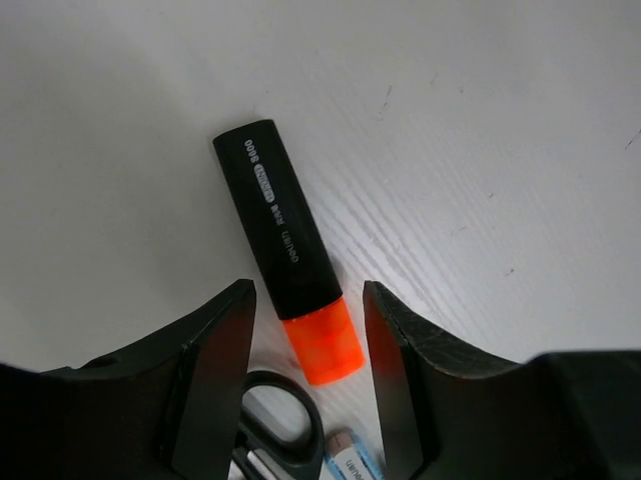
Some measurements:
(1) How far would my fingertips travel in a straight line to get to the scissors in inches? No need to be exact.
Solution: 3
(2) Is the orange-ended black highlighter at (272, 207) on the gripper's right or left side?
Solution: left
